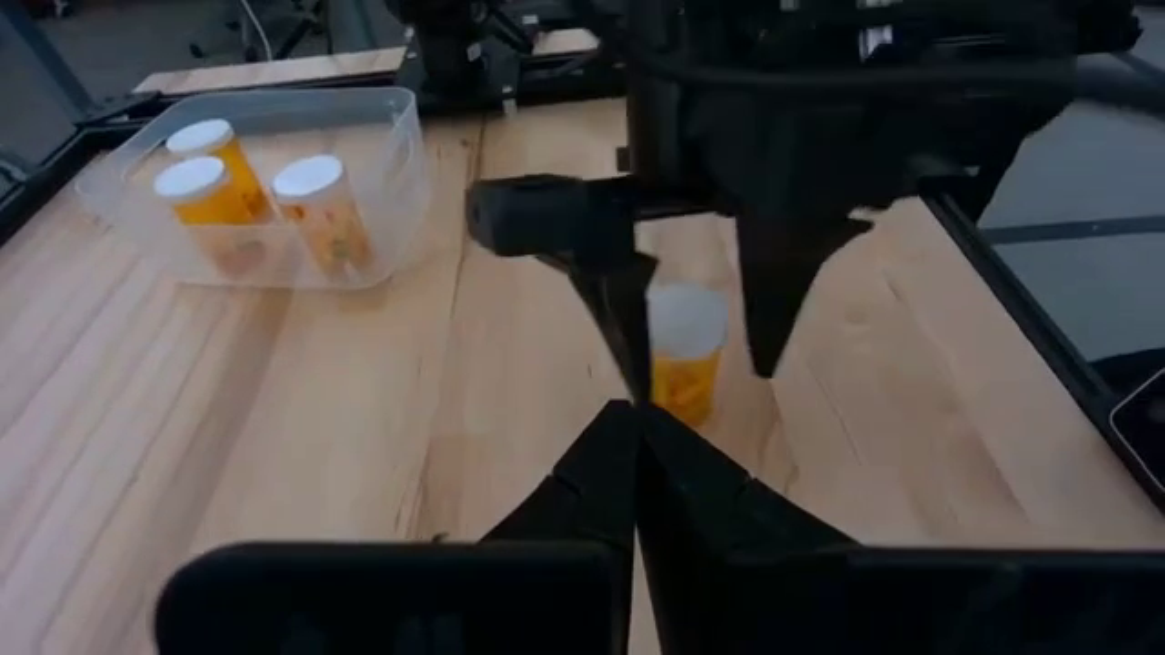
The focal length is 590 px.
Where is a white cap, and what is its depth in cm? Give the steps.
Position in the image: (201, 137)
Opposite edges: (170, 150), (230, 126)
Apparent size = √((230 − 170)² + (150 − 126)²) = 65 px
Actual size ≈ 4.6 cm
Depth = focal length × actual size ÷ apparent size = 590 × 4.6 ÷ 65 = 41.8 cm
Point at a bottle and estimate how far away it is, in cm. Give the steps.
Position in the image: (310, 188)
Opposite edges: (300, 159), (343, 279)
Apparent size = √((343 − 300)² + (279 − 159)²) = 127 px
Actual size ≈ 8.3 cm
Depth = focal length × actual size ÷ apparent size = 590 × 8.3 ÷ 127 = 38.6 cm
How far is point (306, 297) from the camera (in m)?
0.414
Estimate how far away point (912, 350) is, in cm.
34.1
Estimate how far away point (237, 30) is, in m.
3.259
